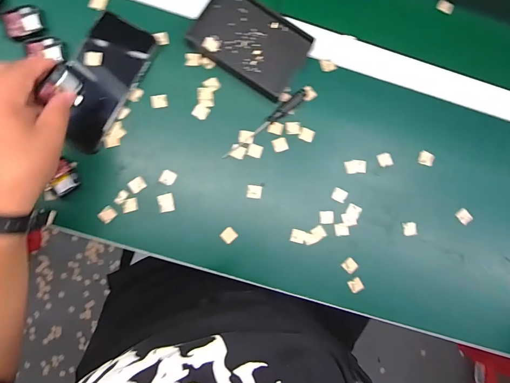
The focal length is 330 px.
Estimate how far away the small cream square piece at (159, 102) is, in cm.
41.1
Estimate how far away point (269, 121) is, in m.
0.406
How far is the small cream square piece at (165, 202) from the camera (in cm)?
40.2
